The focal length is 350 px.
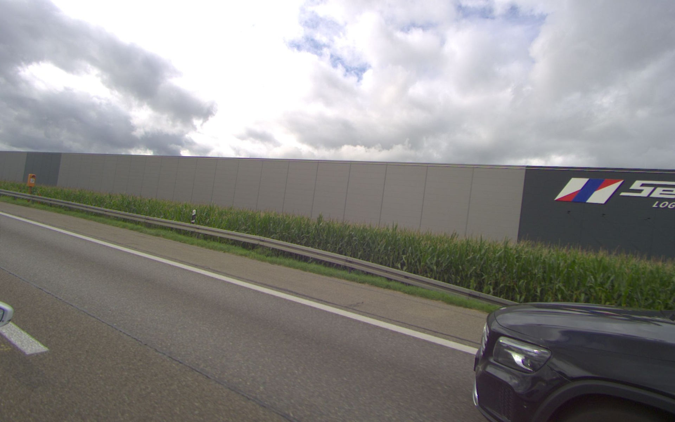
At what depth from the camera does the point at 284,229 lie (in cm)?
1672

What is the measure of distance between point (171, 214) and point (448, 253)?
52.8ft

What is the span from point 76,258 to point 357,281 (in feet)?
22.7

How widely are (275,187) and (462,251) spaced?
215 ft

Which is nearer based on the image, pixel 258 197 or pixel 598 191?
pixel 598 191

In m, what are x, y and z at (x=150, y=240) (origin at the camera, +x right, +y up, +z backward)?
(-7.12, -0.72, -13.08)

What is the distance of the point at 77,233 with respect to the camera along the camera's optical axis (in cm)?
1144

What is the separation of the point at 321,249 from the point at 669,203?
166 feet

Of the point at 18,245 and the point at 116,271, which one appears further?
the point at 18,245

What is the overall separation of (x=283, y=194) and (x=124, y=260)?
65.9m

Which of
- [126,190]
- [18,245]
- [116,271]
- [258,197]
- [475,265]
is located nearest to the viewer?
[116,271]

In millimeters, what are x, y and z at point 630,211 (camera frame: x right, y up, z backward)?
(37777, 1079, -44885)

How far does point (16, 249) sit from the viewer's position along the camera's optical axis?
7.58 m

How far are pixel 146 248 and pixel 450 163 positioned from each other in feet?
174

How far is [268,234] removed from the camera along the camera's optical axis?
16.2 meters

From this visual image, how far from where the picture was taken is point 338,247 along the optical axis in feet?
44.4

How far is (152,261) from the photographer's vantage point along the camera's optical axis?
27.1ft

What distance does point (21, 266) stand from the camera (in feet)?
19.9

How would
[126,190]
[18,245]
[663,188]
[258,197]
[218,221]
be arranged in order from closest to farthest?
[18,245], [218,221], [126,190], [663,188], [258,197]

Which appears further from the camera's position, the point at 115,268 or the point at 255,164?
the point at 255,164

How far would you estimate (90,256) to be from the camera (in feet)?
25.4

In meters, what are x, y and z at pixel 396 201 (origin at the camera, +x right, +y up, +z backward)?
(9.98, 3.21, -60.72)

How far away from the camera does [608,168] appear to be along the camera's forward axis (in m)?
46.4
